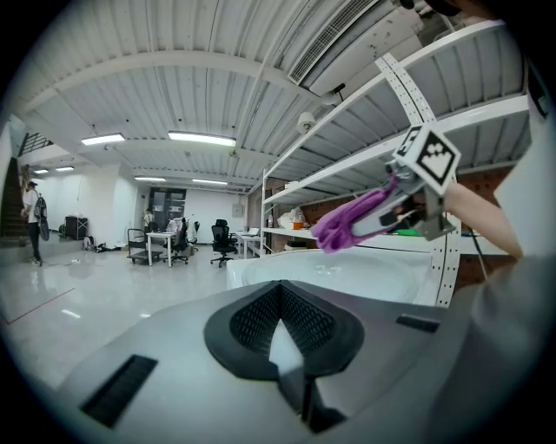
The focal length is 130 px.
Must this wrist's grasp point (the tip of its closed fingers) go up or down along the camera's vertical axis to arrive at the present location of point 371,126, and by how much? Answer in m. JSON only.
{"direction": "up", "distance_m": 0.796}

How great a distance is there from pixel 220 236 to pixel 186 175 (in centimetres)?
277.3

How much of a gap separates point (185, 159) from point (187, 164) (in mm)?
327

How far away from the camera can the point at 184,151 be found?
2.807 metres

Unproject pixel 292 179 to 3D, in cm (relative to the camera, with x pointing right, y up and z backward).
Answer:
(23.9, 66.3, -221.0)

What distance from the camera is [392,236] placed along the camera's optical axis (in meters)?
0.435

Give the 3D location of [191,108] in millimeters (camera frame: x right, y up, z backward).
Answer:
(-1435, 1812, -1545)

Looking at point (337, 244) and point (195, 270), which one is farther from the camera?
point (195, 270)

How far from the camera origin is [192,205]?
5.127m

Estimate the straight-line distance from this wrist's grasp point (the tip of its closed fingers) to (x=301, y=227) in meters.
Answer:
1.203

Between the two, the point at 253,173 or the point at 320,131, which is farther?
the point at 253,173

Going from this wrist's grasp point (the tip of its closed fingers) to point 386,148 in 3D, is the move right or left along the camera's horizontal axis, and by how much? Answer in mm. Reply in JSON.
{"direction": "right", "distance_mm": 474}

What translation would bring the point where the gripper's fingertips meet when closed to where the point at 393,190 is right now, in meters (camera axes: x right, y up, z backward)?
(0.166, 0.095, -0.048)

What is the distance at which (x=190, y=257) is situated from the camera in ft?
11.440

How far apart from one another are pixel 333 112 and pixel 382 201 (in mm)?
950

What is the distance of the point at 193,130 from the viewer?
2.088 metres

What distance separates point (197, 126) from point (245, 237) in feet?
8.840

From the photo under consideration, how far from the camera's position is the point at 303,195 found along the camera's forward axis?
148.4cm

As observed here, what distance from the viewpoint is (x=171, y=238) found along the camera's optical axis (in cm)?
270.8

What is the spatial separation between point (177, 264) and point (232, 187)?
11.874 ft

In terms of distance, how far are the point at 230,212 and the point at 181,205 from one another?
2294 millimetres

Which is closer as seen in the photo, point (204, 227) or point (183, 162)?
point (183, 162)

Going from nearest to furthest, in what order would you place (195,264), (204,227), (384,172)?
(384,172), (195,264), (204,227)

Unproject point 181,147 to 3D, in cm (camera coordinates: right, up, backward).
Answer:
(-235.6, 170.7, -252.2)

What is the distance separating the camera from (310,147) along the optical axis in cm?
123.0

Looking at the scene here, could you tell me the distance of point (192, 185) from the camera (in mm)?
4906

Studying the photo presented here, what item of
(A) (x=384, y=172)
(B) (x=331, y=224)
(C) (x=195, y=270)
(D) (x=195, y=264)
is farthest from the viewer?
(D) (x=195, y=264)
